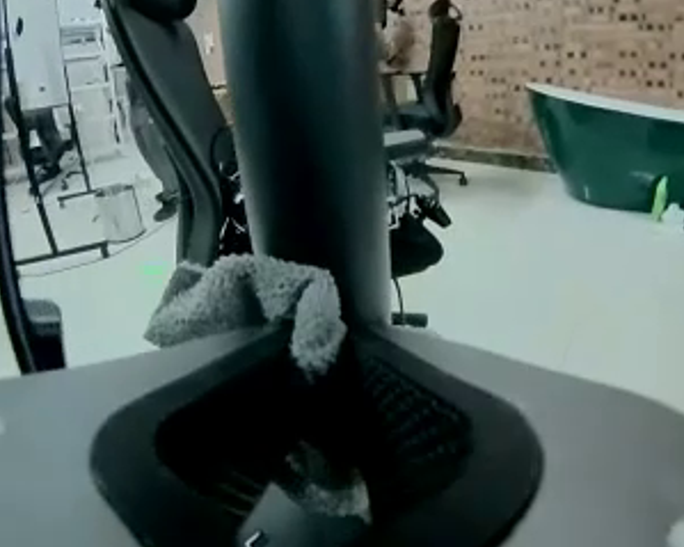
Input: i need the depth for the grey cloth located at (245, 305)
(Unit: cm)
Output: about 10.0 centimetres
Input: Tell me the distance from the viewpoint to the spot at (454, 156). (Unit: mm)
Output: about 2805 millimetres
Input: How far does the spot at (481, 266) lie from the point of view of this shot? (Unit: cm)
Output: about 151.4 centimetres
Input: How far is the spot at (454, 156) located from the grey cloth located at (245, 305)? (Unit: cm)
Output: about 304.8 centimetres
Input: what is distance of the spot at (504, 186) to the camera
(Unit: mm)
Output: about 2250 millimetres
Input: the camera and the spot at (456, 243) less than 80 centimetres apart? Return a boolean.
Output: false
